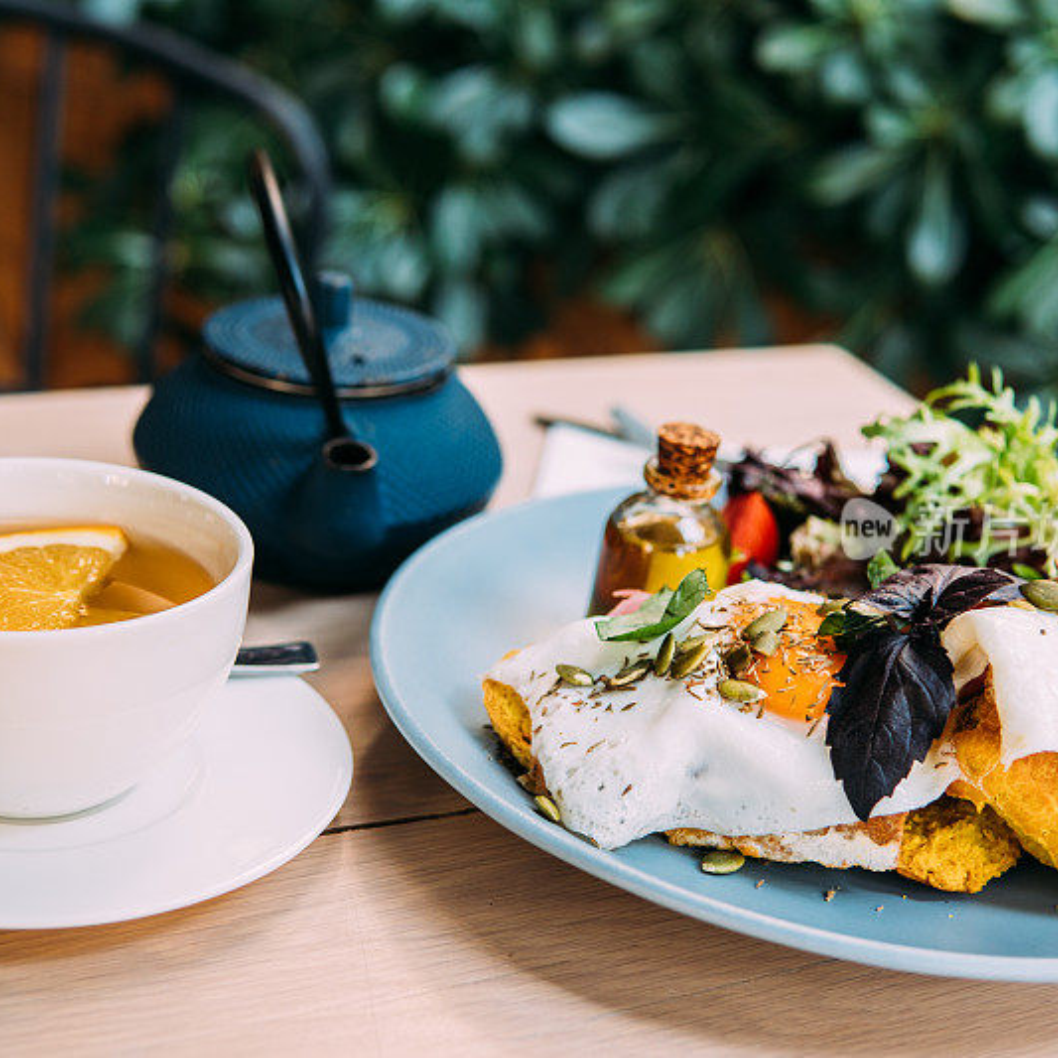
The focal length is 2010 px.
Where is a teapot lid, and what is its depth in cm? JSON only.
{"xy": [348, 336], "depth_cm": 61.0}
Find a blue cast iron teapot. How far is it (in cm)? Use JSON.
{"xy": [324, 423], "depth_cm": 57.9}
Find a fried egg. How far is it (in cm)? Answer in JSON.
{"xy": [785, 731], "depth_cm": 45.9}
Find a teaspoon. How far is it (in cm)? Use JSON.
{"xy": [243, 667], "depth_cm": 51.9}
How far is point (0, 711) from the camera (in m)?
0.426
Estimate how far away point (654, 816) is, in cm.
45.5
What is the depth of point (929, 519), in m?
0.584
